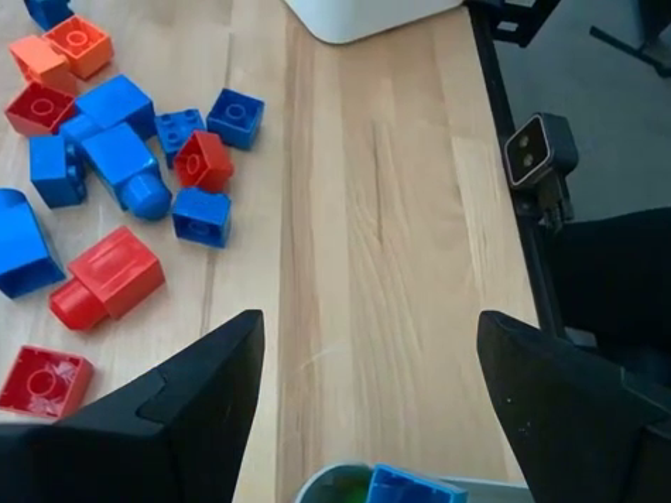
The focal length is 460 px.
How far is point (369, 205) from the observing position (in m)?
0.33

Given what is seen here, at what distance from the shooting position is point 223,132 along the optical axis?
317 millimetres

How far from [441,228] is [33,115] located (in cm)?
28.6

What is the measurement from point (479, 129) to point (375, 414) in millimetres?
254

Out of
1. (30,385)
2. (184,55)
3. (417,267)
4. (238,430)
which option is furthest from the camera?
(184,55)

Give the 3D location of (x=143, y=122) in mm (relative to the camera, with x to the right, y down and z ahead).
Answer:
(-129, -87, 305)

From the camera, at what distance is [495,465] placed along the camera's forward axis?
0.27m

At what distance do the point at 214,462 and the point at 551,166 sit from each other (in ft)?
1.06

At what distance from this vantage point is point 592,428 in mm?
67

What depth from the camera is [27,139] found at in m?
0.30

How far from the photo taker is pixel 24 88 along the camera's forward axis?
315 mm

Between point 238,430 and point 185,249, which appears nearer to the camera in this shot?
point 238,430

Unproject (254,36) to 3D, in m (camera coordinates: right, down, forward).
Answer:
(-0.068, -0.181, 0.384)

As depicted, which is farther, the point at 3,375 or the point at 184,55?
the point at 184,55

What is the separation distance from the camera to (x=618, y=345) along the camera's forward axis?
0.74 m

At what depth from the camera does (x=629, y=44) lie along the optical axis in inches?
73.71

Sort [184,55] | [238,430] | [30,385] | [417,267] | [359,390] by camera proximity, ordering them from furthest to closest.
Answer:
[184,55] > [417,267] > [359,390] > [30,385] > [238,430]

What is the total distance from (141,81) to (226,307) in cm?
18.9

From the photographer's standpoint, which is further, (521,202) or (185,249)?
(521,202)

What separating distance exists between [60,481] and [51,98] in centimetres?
33.3

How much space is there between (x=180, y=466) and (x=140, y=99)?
29.0cm

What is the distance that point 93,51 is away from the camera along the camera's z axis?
0.32 meters

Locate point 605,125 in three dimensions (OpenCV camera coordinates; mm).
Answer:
(952, -446, 1625)
